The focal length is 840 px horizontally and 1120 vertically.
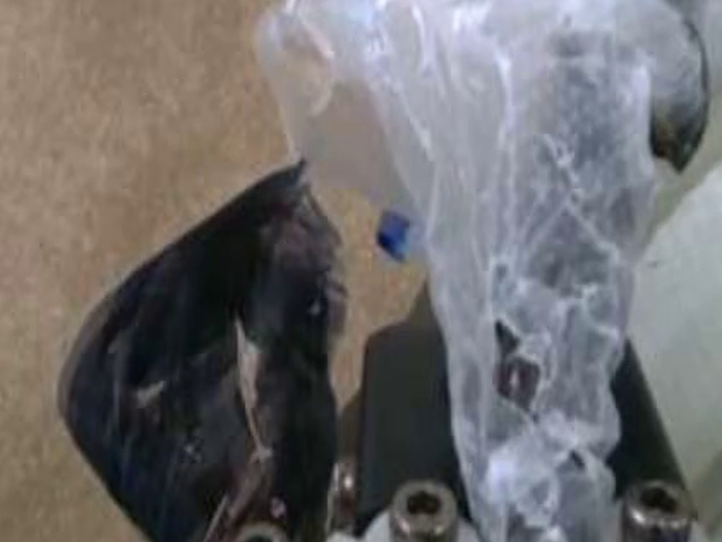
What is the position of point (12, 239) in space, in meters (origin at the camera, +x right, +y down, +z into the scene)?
(-0.202, -0.014, 0.500)

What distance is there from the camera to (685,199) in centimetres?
13.7

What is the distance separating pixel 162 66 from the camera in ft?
1.922

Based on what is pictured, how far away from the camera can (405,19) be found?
0.374 feet

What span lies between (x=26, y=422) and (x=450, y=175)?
38.7 centimetres

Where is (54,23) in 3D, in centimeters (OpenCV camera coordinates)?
(-21.0, -12.8, 59.5)

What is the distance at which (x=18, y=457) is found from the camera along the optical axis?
17.09 inches

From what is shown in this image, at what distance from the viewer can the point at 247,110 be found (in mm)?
576

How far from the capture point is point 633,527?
0.095 m

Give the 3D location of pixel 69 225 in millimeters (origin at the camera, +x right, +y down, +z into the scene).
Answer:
(-172, -20, 509)

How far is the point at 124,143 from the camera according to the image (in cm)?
54.7

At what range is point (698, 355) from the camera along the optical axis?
14.1cm

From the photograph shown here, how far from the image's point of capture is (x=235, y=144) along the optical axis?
560 mm
